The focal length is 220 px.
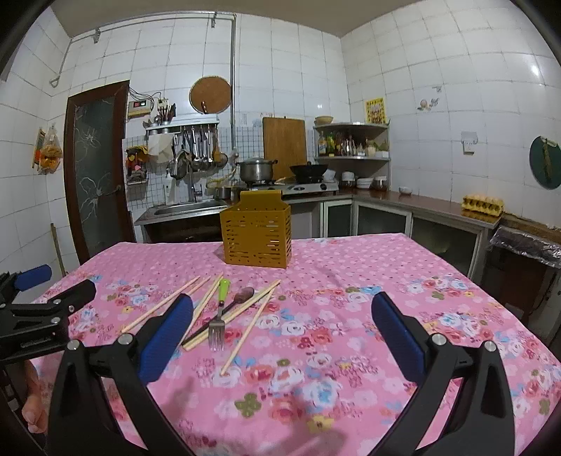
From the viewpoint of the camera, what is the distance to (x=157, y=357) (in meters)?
0.06

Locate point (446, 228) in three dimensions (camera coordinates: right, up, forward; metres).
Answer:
(0.947, 0.010, 0.968)

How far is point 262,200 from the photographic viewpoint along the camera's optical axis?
52.6cm

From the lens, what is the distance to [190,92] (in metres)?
1.39

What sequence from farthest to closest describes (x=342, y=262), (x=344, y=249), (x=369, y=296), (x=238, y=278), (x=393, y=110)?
1. (x=393, y=110)
2. (x=344, y=249)
3. (x=342, y=262)
4. (x=238, y=278)
5. (x=369, y=296)

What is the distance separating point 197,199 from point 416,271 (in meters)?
1.55

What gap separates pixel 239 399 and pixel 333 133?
2123 millimetres

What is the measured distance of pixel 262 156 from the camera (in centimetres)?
182.0

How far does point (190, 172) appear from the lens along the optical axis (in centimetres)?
145.9

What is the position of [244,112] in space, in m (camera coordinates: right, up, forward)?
(-0.314, 1.017, 1.650)

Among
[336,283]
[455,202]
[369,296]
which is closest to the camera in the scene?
[369,296]

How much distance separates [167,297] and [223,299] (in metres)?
0.12

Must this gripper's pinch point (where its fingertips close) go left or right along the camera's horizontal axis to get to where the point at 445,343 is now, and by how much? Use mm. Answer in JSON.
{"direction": "right", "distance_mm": 59}

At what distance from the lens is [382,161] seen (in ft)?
6.12

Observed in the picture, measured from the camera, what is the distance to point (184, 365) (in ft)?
0.69

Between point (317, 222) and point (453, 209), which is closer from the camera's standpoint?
point (453, 209)

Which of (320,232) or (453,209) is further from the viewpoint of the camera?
(320,232)

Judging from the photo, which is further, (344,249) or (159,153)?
(159,153)

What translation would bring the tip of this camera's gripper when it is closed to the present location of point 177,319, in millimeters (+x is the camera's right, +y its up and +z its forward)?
(-49, -5, -43)

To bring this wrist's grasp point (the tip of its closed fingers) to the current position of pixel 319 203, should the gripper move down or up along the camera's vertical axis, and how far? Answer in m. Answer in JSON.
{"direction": "up", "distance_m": 0.223}

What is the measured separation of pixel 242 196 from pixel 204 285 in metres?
0.24

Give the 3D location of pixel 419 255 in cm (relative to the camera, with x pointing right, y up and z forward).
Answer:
(36.3, -6.5, 48.2)

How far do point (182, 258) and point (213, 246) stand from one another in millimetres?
108

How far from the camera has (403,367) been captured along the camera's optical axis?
0.06m

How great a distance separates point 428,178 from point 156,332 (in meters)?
1.95

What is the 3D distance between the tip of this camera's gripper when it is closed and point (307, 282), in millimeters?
295

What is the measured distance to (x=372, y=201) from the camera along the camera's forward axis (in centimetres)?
141.7
